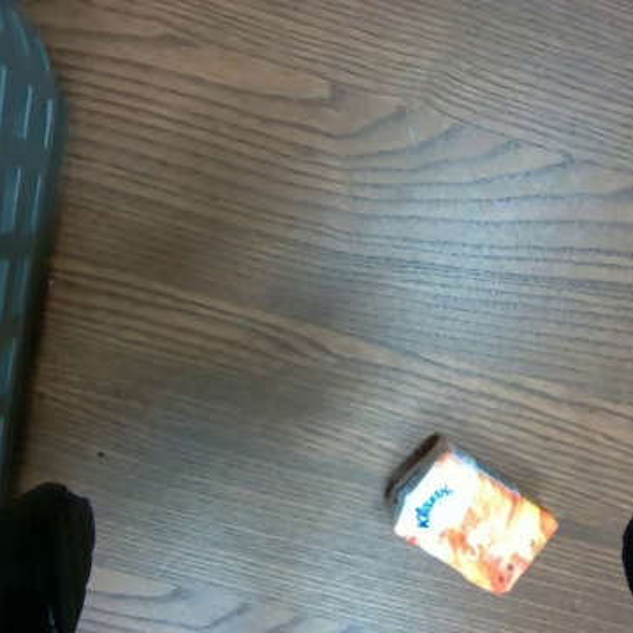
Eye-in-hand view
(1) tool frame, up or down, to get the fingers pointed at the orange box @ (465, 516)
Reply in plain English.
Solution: Go down.
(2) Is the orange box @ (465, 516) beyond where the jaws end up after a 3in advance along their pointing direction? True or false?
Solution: true
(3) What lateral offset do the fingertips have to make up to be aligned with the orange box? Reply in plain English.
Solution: For the orange box: 2.3in to the right.
